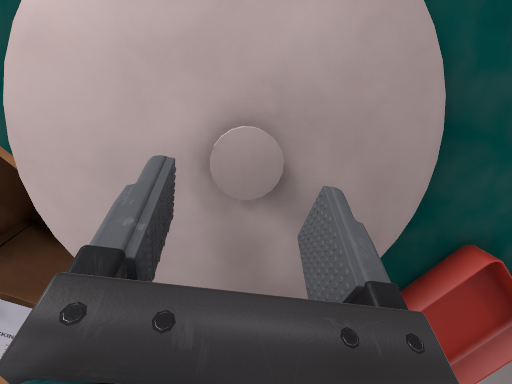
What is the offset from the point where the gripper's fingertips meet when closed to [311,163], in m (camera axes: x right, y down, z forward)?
(0.043, -0.024, 0.045)

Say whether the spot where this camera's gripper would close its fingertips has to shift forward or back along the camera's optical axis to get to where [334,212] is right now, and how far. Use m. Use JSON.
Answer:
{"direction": "back", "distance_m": 0.021}

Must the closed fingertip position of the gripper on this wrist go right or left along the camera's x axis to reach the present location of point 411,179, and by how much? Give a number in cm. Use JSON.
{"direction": "right", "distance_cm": 12.0}

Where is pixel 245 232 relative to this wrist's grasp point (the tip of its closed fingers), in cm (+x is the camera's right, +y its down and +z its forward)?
(-0.2, 2.4, 5.6)

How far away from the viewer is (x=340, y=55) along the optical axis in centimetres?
15.9

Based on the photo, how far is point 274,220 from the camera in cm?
18.7

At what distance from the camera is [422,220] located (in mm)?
239

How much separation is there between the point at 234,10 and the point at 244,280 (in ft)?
0.583

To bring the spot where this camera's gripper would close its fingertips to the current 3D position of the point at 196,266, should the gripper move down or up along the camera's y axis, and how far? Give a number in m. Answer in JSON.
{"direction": "down", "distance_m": 0.050}

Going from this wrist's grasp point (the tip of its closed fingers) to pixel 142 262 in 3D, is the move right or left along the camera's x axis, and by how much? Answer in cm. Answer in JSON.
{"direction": "left", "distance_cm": 2.9}

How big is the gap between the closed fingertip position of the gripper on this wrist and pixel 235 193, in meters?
0.017

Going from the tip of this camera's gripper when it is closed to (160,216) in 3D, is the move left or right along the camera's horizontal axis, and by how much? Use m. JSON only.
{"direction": "left", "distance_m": 0.029}

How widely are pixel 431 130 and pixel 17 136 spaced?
270 millimetres

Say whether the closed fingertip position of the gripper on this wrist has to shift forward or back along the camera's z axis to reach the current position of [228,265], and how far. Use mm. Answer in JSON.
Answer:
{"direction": "forward", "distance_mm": 66}

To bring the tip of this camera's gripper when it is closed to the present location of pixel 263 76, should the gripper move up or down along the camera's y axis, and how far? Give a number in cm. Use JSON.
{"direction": "up", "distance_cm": 7.3}

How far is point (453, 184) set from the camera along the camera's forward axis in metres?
0.230

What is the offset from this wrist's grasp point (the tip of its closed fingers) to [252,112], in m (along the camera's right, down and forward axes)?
(0.004, -0.053, 0.030)

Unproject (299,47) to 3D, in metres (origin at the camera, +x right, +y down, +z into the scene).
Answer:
(0.025, -0.084, 0.154)

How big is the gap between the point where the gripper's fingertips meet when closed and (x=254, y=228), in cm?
6.0
